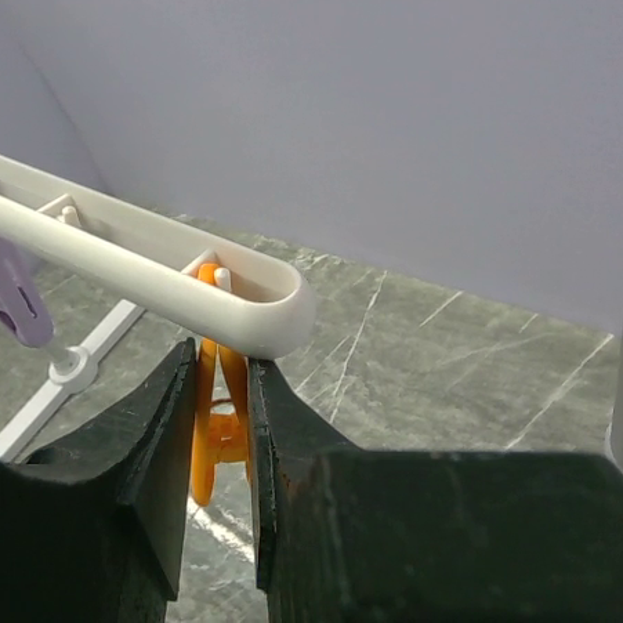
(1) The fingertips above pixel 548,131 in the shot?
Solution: No
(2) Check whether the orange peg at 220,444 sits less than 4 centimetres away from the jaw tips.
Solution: Yes
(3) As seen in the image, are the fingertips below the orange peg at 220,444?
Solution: No
